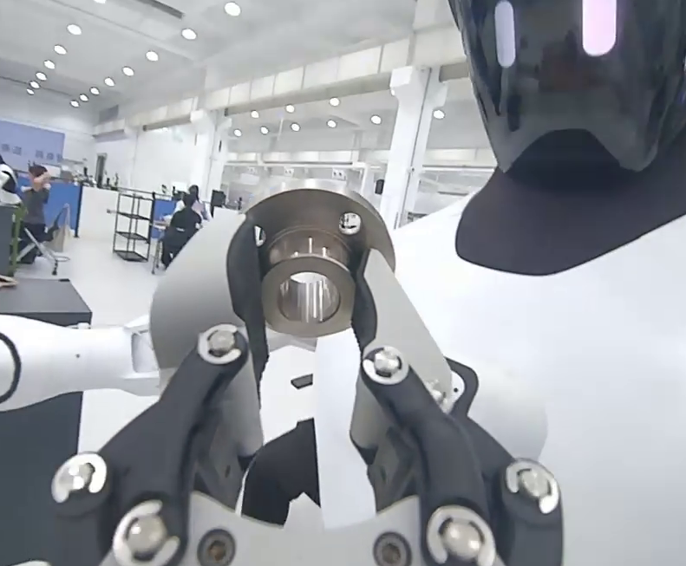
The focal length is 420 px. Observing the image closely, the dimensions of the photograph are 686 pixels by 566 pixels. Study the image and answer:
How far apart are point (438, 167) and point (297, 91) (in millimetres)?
2854

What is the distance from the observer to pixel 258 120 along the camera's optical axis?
7.489 m

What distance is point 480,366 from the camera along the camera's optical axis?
216 mm

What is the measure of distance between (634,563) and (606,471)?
4.0 centimetres

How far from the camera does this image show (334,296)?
13.7cm

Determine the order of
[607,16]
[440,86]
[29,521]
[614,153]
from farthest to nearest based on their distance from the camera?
1. [440,86]
2. [29,521]
3. [614,153]
4. [607,16]

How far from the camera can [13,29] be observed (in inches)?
237.63

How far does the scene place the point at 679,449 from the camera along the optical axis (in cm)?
18.0

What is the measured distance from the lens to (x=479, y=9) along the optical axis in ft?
0.831

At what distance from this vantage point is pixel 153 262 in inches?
206.97

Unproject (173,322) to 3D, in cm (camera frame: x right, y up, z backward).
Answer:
(-3.8, -0.9, -9.0)

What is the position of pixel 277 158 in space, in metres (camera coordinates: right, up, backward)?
(-1.209, 2.304, -7.484)

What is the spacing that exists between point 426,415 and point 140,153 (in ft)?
26.255

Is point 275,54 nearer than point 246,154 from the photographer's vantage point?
Yes

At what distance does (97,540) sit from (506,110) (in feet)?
1.007

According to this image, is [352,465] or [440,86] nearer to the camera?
[352,465]

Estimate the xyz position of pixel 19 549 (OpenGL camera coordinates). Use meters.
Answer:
(-0.877, -0.731, -1.031)

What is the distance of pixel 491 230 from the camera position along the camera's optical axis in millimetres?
280

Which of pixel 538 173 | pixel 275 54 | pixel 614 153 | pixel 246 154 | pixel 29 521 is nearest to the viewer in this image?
pixel 614 153

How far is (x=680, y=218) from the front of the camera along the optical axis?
0.816 ft

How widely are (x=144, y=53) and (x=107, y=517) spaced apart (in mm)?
9069

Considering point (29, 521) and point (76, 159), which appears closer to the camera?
point (29, 521)

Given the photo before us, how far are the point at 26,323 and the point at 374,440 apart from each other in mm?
536
